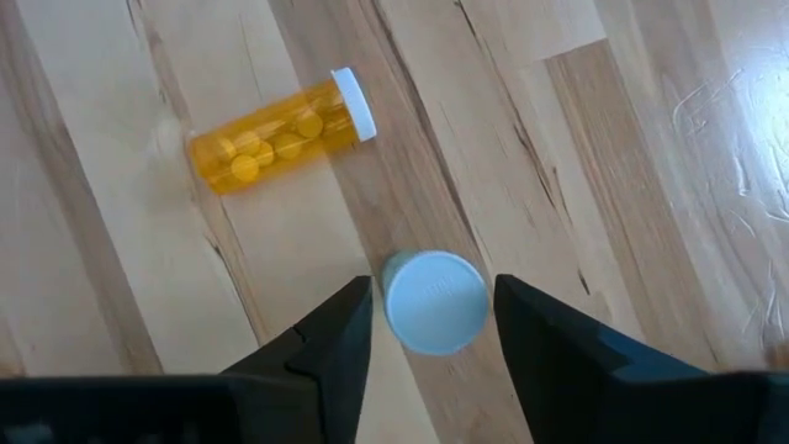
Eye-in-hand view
**Question:** Can you tell whether the white-capped bottle is broader than 0.6 in? Write 1 for yes and 0 for no.
**Answer:** 1

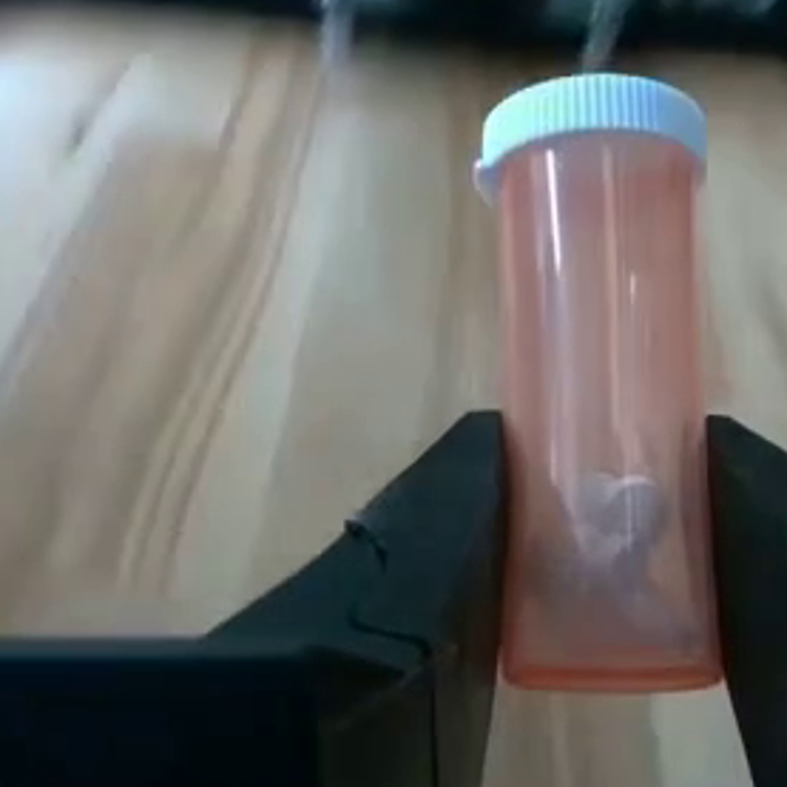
**Question:** Can you tell whether the pink bottle is broader than 2 in? Write 1 for yes and 0 for no.
**Answer:** 0

